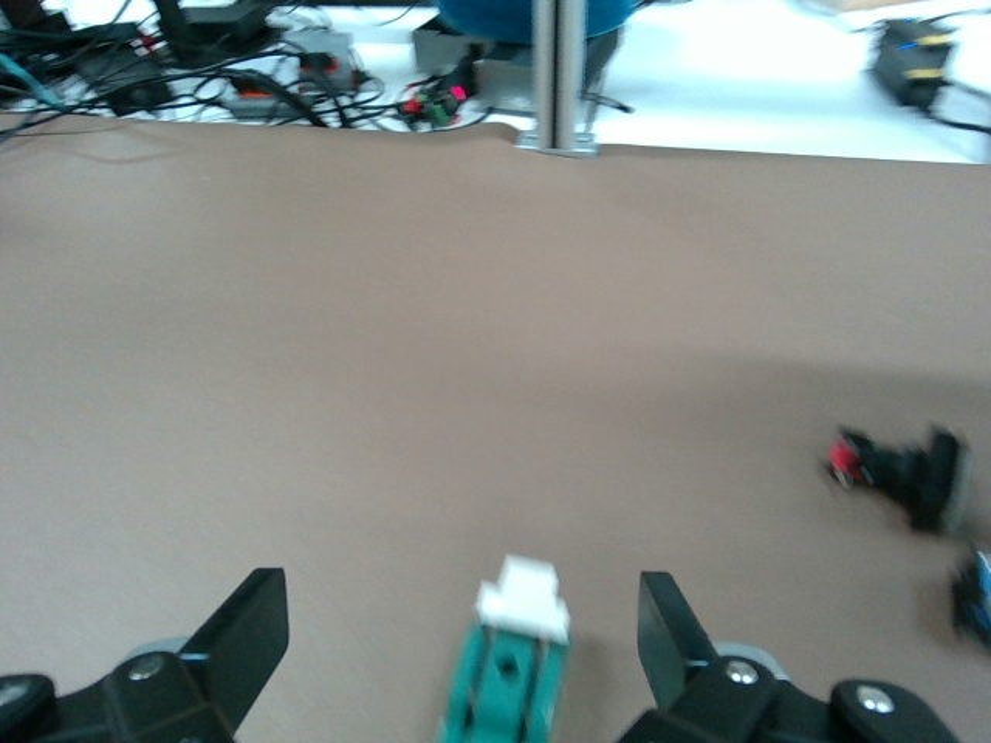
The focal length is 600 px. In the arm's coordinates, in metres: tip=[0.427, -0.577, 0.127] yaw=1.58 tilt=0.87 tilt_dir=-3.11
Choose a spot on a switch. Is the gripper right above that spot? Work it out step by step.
Switch: at (507, 671)
Where the gripper would land: (483, 706)
Offset right in the picture ≈ 0.009 m
Offset up in the picture ≈ 0.014 m
Picture right, in the arm's axes = (cos(yaw), sin(yaw)) = (cos(1.58), sin(1.58)) = (-0.009, 1.000)
Picture up, in the arm's axes = (-sin(yaw), cos(yaw)) = (-1.000, -0.009)
Move = offset right × picture right + offset up × picture up = 0.009 × (-0.009, 1.000) + 0.014 × (-1.000, -0.009) = (-0.014, 0.009) m
Goal = tip + move = (0.427, -0.577) + (-0.014, 0.009) = (0.413, -0.568) m
Length of the move = √((-0.014)² + 0.009²) = 0.017 m
Lined up (within 0.02 m)? 0.017 < 0.02, so yes
